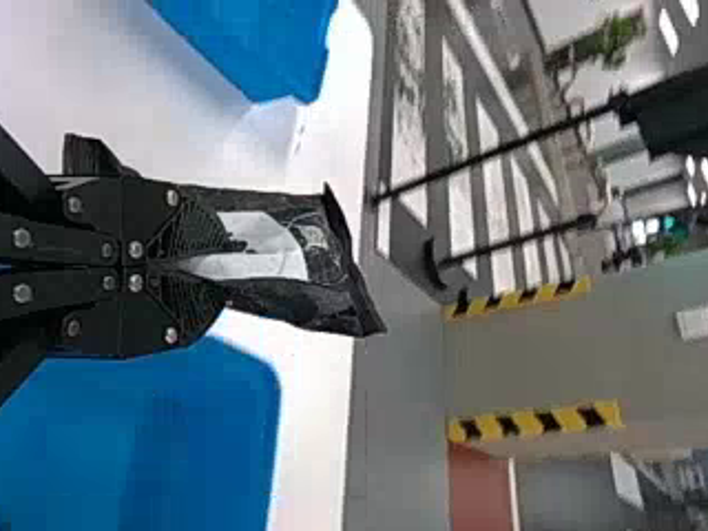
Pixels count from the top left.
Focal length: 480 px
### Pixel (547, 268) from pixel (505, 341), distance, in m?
Best guess: 3.355 m.

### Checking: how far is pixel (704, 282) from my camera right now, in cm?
194.9 cm, roughly.

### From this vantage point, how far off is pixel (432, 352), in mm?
About 2444 mm.

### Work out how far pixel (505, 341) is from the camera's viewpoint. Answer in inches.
The camera is 93.5 in from pixel (505, 341).

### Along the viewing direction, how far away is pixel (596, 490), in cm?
It's roughly 450.4 cm from the lens.

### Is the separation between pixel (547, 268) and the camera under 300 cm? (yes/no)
no

